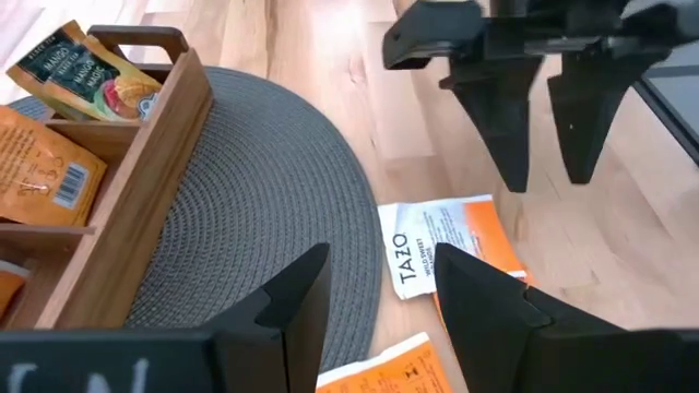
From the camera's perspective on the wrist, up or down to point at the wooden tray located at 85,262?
Down.

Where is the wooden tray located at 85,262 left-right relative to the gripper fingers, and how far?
Left: 142 mm.

